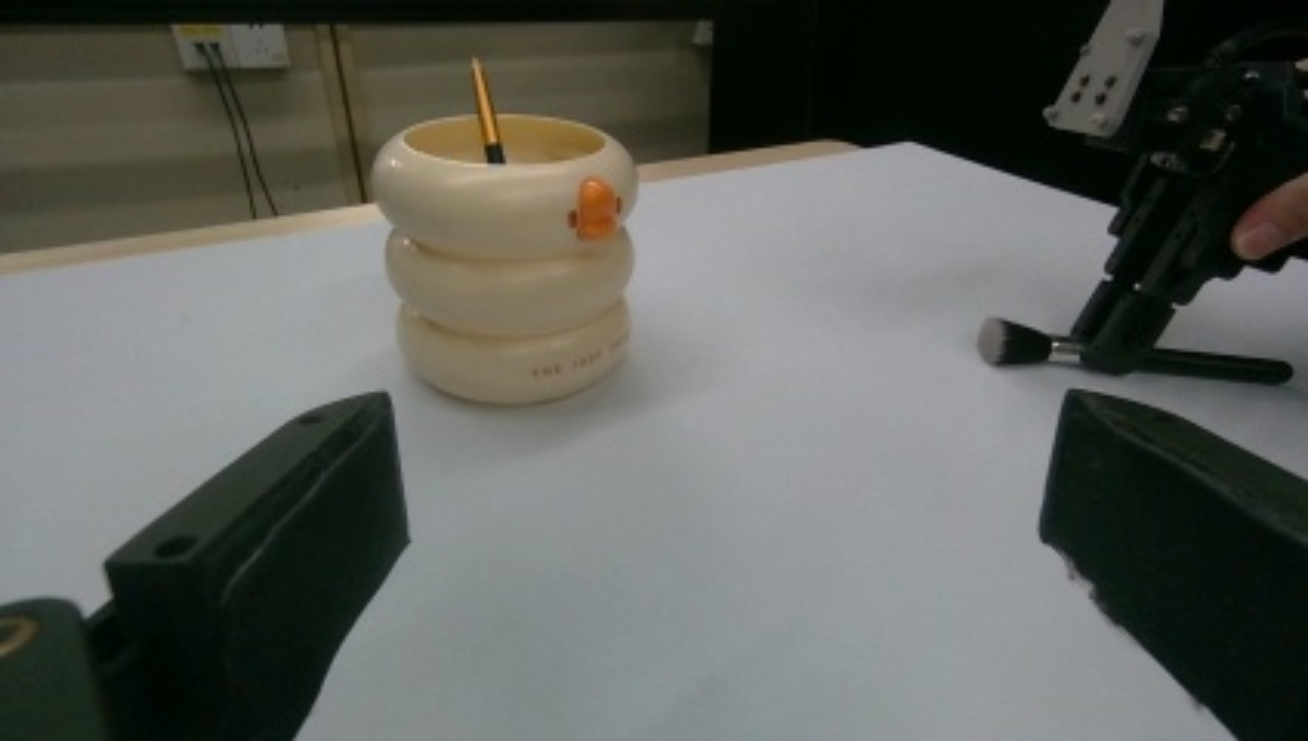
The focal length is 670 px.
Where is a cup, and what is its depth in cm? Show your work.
Location: (507, 257)
Edge pixels: (387, 259), (633, 259)
Size in pixels = 633 - 387 = 246 px
Physical size: about 9.7 cm
Depth = focal length * physical size / size in pixels = 670 * 9.7 / 246 = 26.4 cm
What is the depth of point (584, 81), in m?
1.679
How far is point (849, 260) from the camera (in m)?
0.430
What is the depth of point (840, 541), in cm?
22.8
